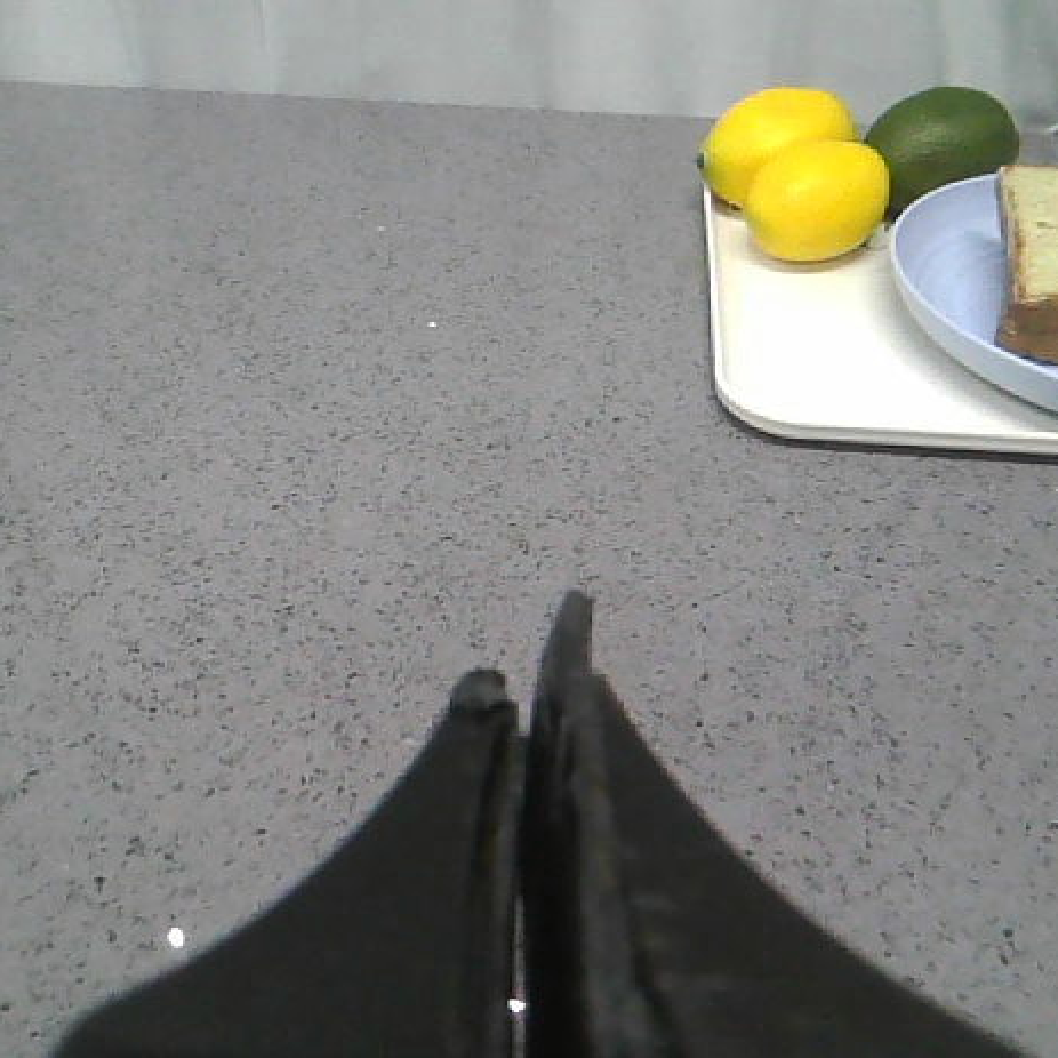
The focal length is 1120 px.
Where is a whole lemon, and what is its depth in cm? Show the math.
Location: (768, 119)
Edge pixels: (704, 174), (833, 96)
Span in the image = √((833 − 704)² + (174 − 96)²) = 151 px
Physical span ≈ 7.7 cm
Depth = focal length × physical span / span in the image = 1120 × 7.7 / 151 = 57.1 cm
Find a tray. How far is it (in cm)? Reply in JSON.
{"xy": [821, 353], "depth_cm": 51.5}
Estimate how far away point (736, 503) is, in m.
0.43
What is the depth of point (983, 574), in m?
0.40
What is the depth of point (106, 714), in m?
0.35
